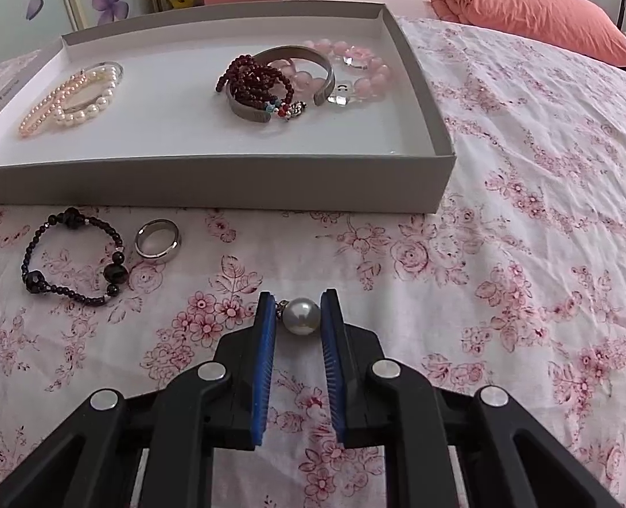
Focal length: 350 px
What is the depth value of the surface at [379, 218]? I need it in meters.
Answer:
0.16 meters.
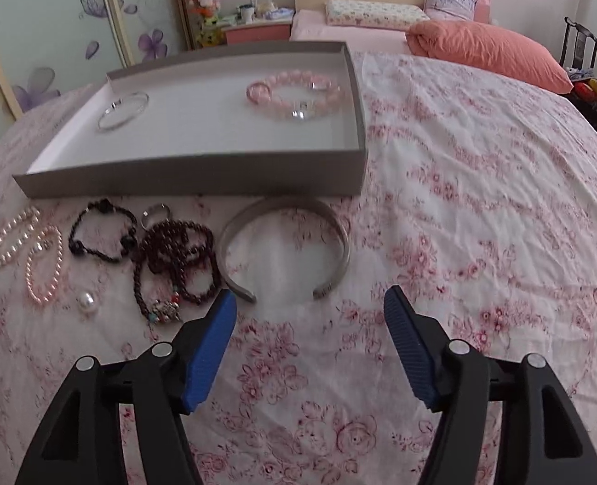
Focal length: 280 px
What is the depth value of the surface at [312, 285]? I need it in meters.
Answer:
0.14 meters.
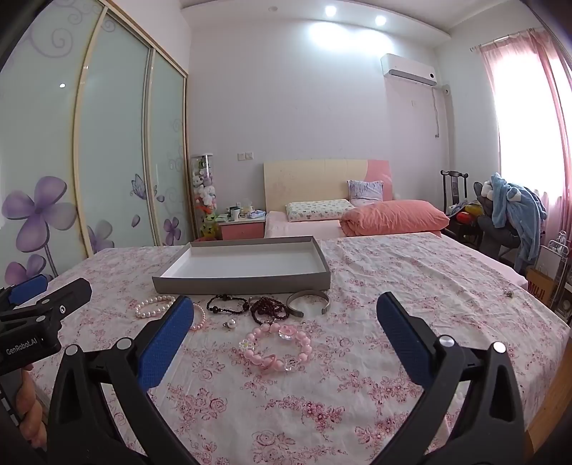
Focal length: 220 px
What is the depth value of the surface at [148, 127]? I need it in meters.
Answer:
1.39 meters.
